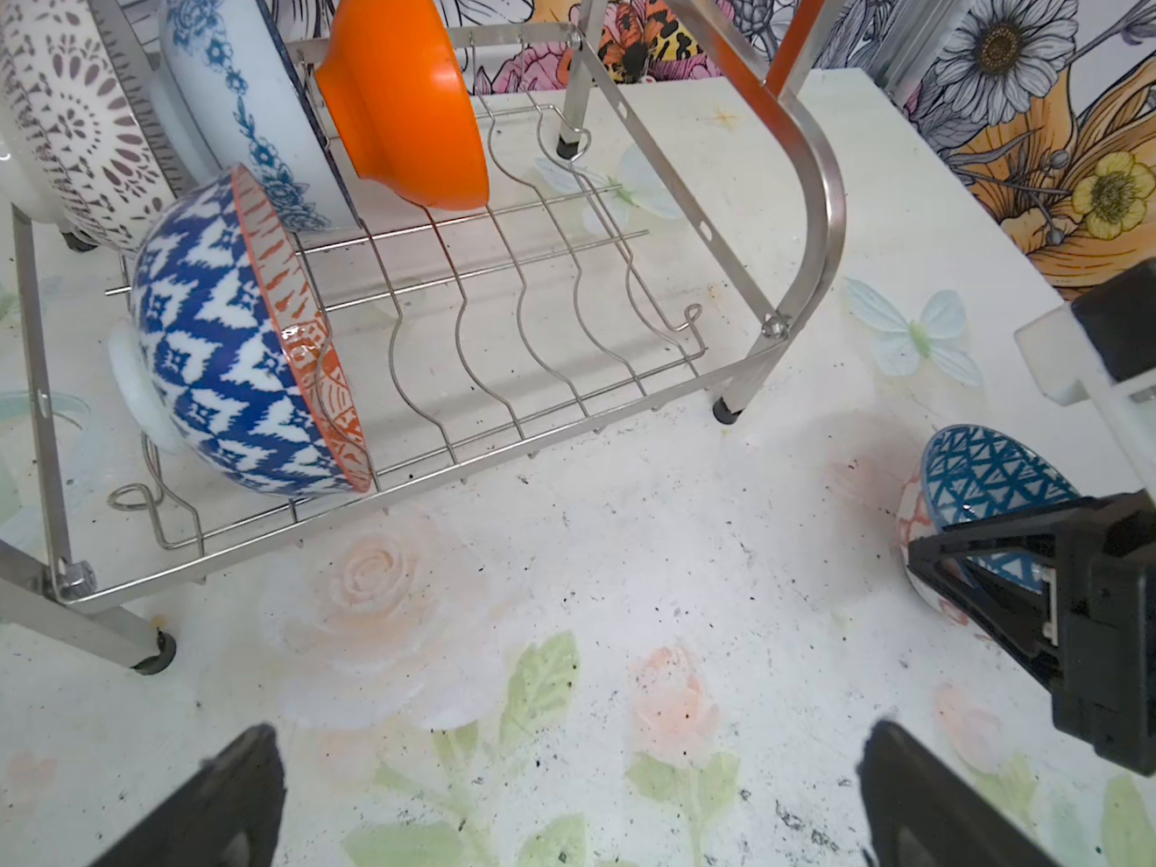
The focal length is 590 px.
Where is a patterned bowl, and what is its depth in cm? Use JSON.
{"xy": [231, 70], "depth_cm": 22.1}
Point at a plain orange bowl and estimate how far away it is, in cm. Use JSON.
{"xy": [389, 78], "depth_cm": 25.4}
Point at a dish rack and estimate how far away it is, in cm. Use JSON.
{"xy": [465, 439], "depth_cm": 32.2}
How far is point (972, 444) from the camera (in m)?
0.317
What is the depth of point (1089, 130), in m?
0.511
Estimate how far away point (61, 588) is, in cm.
17.9
